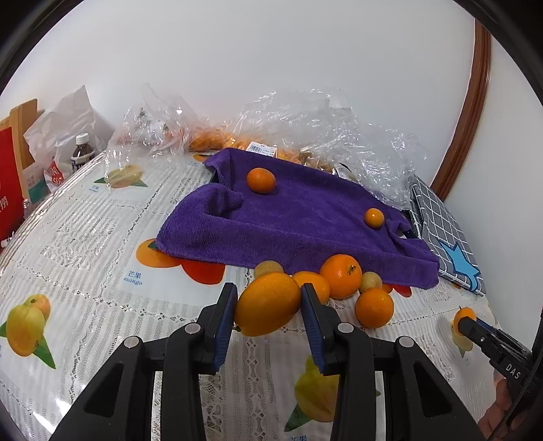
### what depth is the spot at pixel (218, 395) at
(Unit: cm) Round it. Format: JSON
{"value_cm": 10}

### Does the spot at pixel (113, 239) appear deeper in the image than the spot at pixel (221, 296)? Format: JSON
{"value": true}

### Could you check which is nearer to the camera, the spot at pixel (367, 222) or the spot at pixel (427, 253)? Format: JSON
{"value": "spot at pixel (427, 253)"}

### From the camera, how far is the spot at pixel (265, 61)? (Unit: cm) Round it. Format: JSON
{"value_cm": 36}

